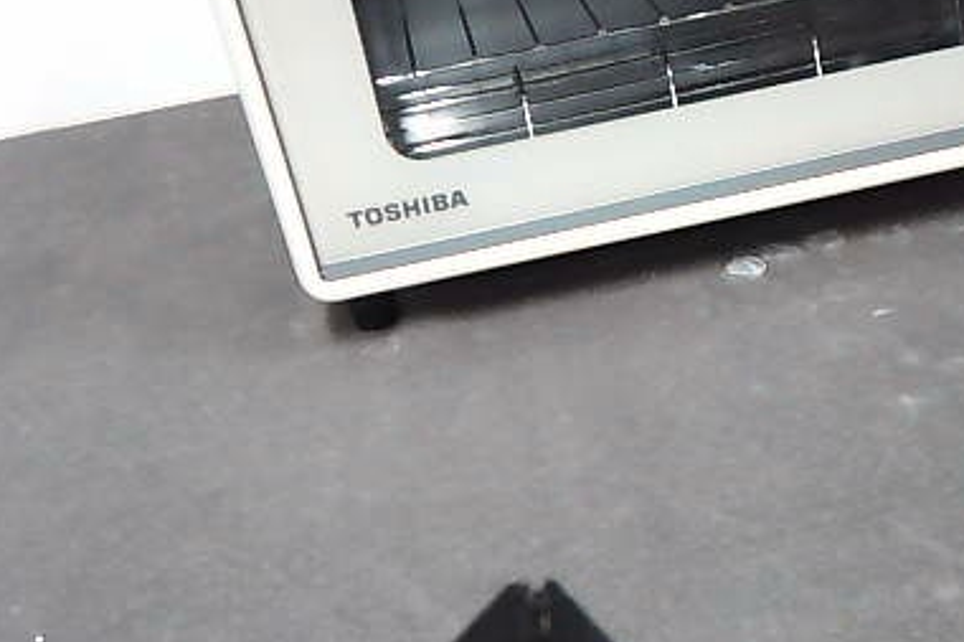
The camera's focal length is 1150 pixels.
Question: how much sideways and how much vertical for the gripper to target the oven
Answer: Aligning the claw with the oven in the end effector's frame takes 0.047 metres to the right and 0.043 metres up.

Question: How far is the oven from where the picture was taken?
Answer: Measured from the camera, the oven is 0.382 metres away.

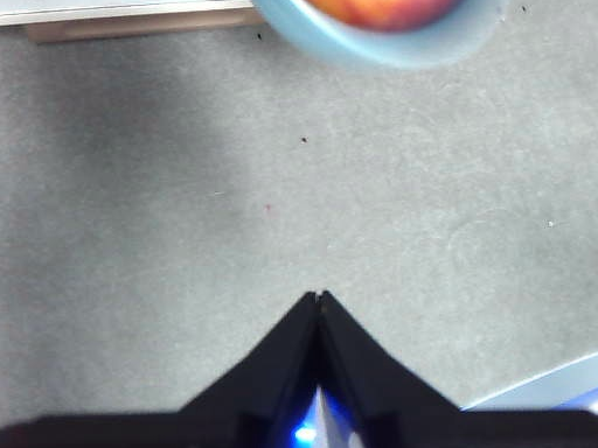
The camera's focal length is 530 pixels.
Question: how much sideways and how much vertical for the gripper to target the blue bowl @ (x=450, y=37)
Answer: Aligning the claw with the blue bowl in the end effector's frame takes 0.064 metres to the right and 0.056 metres up.

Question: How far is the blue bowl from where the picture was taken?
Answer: Measured from the camera, the blue bowl is 0.256 metres away.

